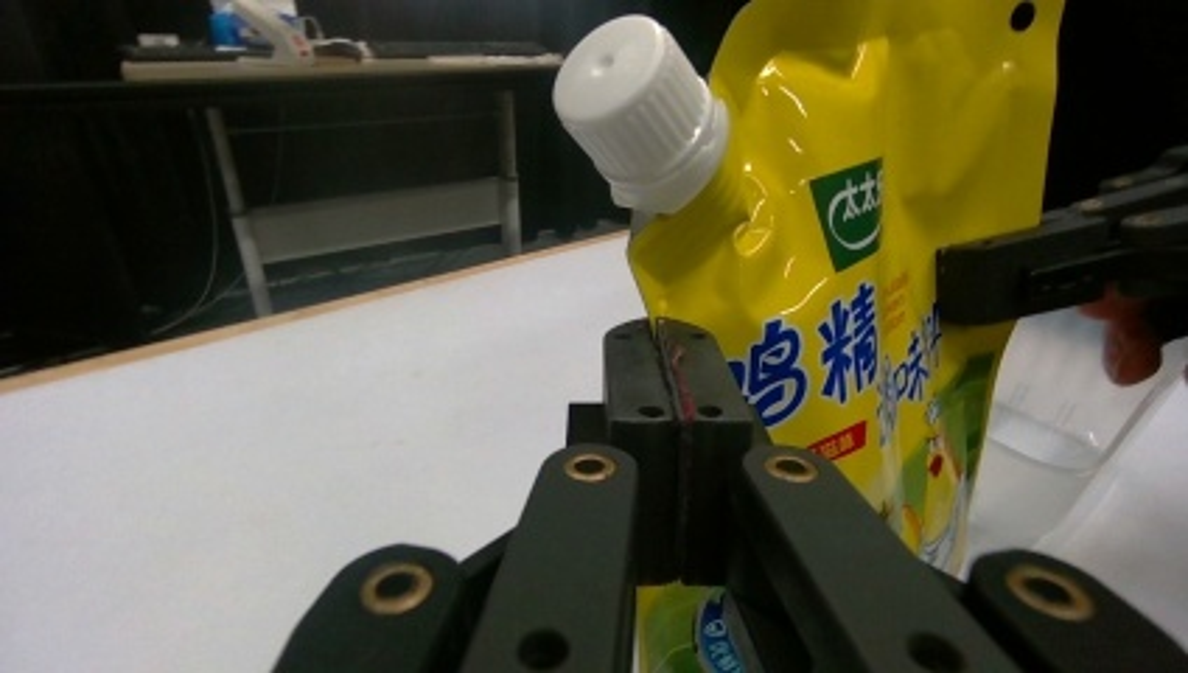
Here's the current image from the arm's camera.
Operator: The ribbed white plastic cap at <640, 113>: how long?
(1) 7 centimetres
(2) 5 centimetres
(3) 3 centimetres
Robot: 3
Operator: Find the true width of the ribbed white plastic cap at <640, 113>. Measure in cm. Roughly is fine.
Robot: 2 centimetres
